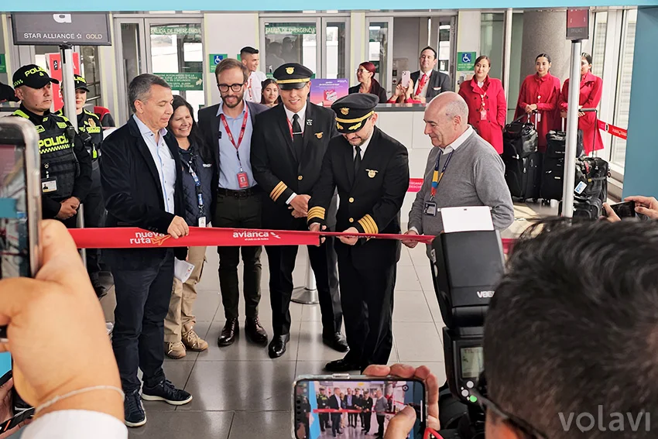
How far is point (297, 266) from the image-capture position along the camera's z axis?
6.70 metres

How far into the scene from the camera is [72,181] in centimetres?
508

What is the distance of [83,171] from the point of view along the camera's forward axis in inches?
205

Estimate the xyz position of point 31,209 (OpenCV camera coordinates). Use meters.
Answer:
(-0.30, -0.01, 0.68)

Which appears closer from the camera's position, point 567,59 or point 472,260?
point 472,260

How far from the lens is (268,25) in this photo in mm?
12266

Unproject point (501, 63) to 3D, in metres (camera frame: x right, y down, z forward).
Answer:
(3.14, -2.85, 12.26)

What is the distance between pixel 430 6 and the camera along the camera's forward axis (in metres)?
2.79

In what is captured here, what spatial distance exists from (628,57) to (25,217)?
38.3ft

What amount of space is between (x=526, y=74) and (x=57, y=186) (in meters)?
8.94

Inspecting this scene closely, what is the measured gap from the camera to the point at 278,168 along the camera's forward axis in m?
4.43

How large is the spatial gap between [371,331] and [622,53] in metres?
8.78

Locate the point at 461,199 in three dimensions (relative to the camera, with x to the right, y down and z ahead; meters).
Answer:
(0.73, -0.11, 3.70)

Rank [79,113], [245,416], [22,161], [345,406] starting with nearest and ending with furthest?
[22,161]
[345,406]
[245,416]
[79,113]

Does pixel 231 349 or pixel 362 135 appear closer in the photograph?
pixel 362 135

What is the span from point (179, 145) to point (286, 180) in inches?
28.3

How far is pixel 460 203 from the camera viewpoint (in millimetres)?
3699

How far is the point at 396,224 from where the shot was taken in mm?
4137

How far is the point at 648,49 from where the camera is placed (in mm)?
3223

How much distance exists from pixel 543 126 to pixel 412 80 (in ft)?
6.44

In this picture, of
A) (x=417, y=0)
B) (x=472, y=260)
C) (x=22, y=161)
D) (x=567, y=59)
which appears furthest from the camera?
(x=567, y=59)

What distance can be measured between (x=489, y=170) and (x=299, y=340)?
198 centimetres

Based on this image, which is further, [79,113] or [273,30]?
[273,30]
